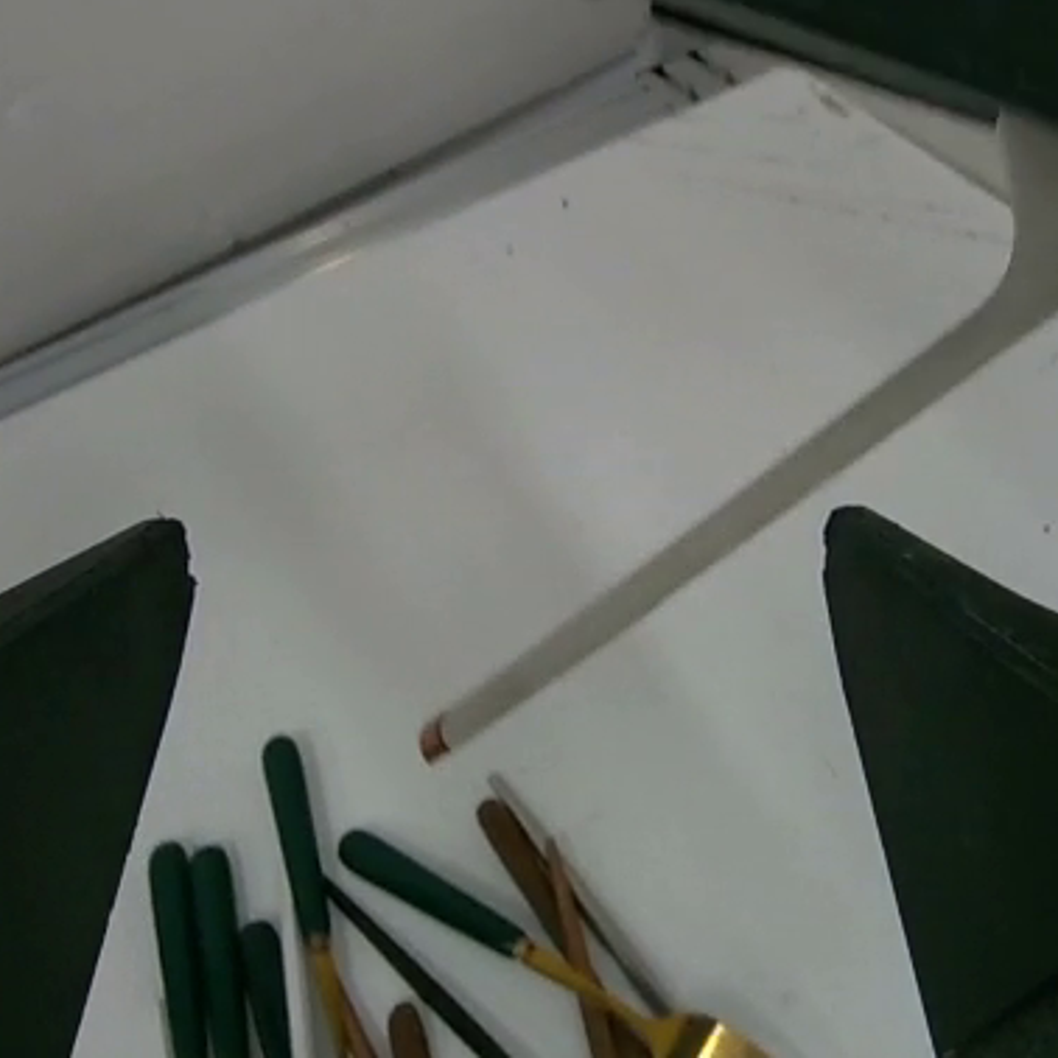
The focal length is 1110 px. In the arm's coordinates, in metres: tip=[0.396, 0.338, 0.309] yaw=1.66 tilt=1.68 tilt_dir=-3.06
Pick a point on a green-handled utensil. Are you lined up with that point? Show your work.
Green-handled utensil: at (362, 846)
Spot straight below the gripper: below the picture
Gap right in the picture ≈ -0.101 m
Gap up in the picture ≈ 0.083 m
Picture right, in the arm's axes = (cos(yaw), sin(yaw)) = (cos(1.66), sin(1.66)) = (-0.089, 0.996)
Picture up, in the arm's axes = (-sin(yaw), cos(yaw)) = (-0.996, -0.089)
Move = gap right × picture right + gap up × picture up = -0.101 × (-0.089, 0.996) + 0.083 × (-0.996, -0.089) = (-0.074, -0.108) m
Goal = tip + move = (0.396, 0.338) + (-0.074, -0.108) = (0.322, 0.230) m
Length of the move = √((-0.074)² + (-0.108)²) = 0.131 m
Lined up (within 0.02 m)? 0.131 ≥ 0.02, so no
